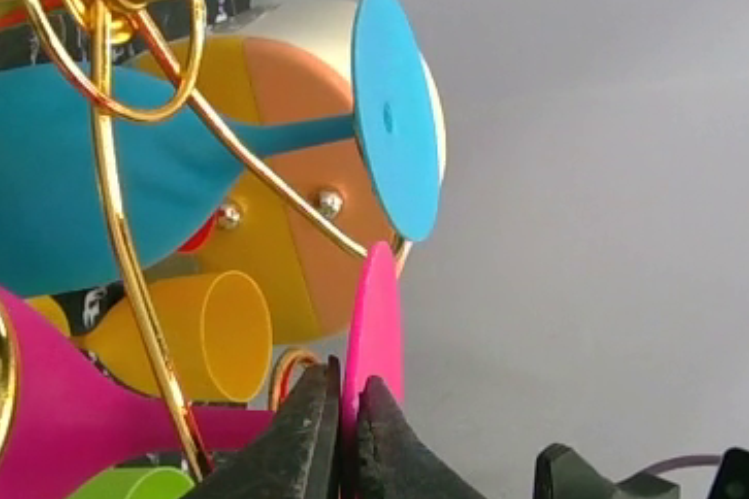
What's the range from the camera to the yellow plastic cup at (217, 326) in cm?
roughly 51.9 centimetres
